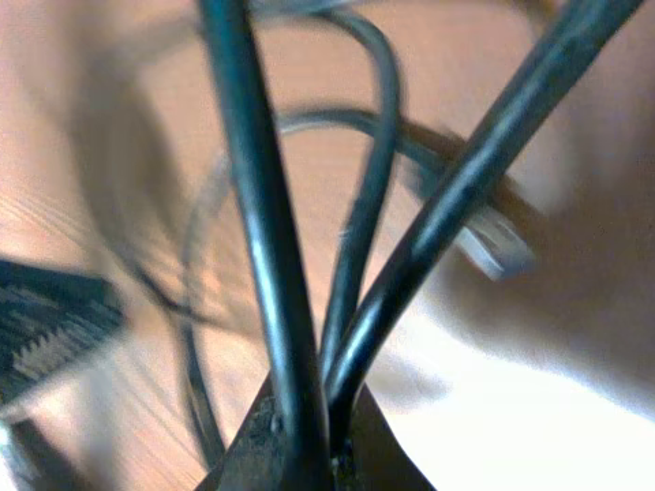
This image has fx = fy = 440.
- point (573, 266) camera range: 10.3 centimetres
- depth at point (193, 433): 22.5 centimetres
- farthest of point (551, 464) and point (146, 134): point (146, 134)
